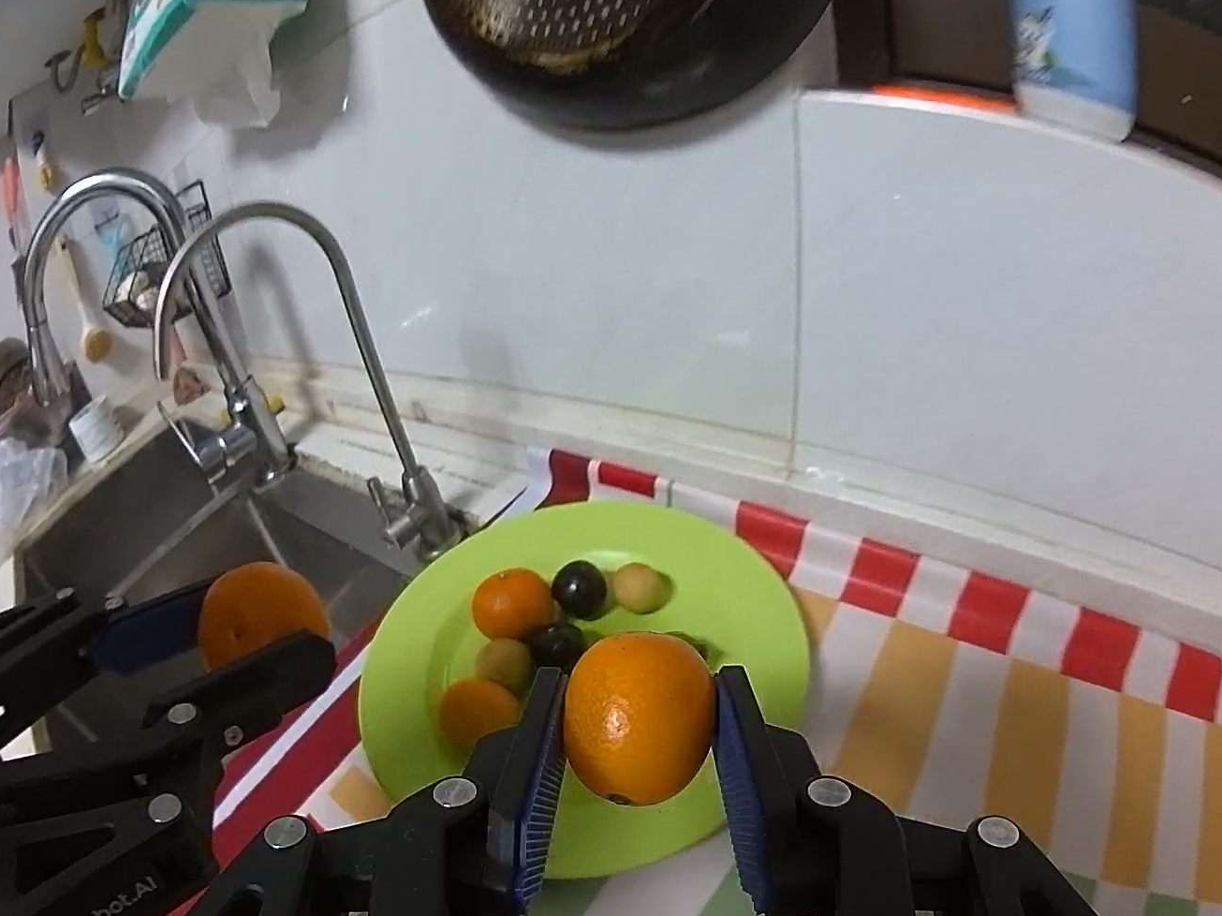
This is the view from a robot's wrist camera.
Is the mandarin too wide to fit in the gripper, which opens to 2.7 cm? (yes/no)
yes

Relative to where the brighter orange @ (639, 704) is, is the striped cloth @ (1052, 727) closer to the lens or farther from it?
farther

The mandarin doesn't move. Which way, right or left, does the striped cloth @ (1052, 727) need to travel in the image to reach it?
left

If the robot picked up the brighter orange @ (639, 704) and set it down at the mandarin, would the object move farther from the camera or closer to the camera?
farther

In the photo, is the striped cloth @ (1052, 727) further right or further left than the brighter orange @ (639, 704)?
right

